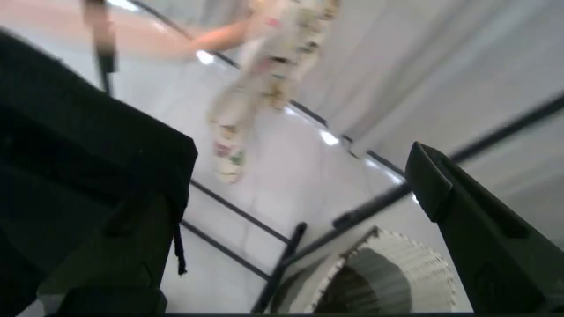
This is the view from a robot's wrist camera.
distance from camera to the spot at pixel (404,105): 122.9 centimetres
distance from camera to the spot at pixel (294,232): 118.2 centimetres
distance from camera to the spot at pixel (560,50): 92.5 centimetres
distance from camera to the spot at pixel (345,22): 118.0 centimetres
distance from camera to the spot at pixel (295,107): 153.9 centimetres
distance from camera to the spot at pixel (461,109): 120.3 centimetres
